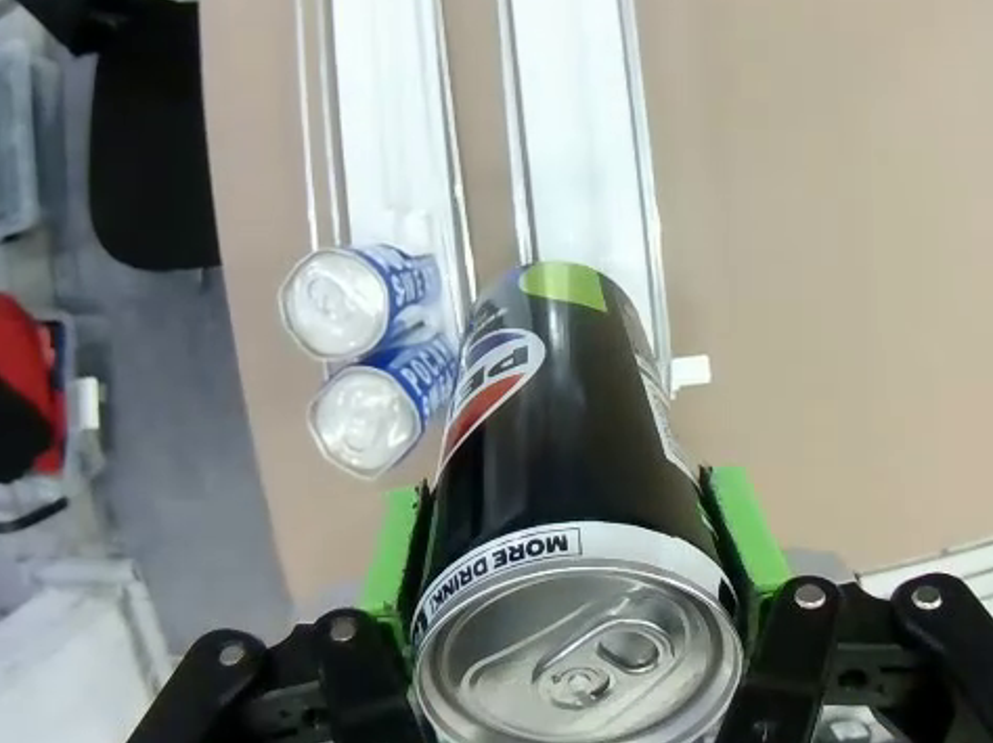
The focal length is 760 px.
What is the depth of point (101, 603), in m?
1.429
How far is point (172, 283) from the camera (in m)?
1.421
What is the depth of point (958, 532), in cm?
47.4
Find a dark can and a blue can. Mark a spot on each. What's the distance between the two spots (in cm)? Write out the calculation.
Dark can: pixel (575, 637), depth: about 10.7 cm
Blue can: pixel (352, 302), depth: about 33.0 cm
Offset across the image: about 10.6 cm
Depth offset = 33.0 - 10.7 = 22.3 cm
Straight-line distance = sqrt(offset across the image^2 + depth offset^2) = sqrt(10.6^2 + 22.3^2) = 24.7 cm
